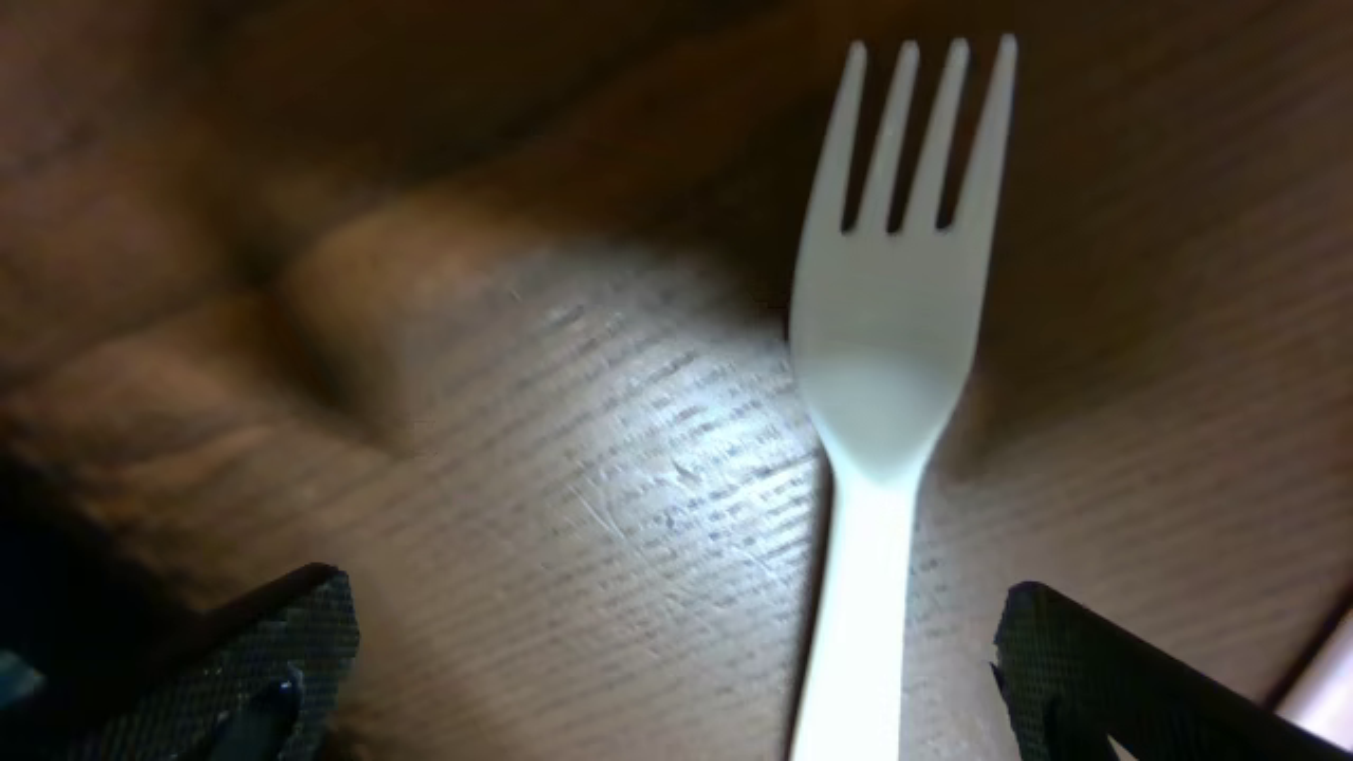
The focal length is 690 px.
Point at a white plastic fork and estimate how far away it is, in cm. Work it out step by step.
Position in the image: (884, 316)
Edge pixels: (798, 382), (955, 406)
Apparent size = sqrt((955 - 798)^2 + (406 - 382)^2) = 159 px
Actual size ≈ 2.4 cm
Depth = focal length * actual size / apparent size = 690 * 2.4 / 159 = 10.4 cm
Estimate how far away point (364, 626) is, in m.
0.132
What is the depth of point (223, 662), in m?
0.071
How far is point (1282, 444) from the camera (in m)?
0.105
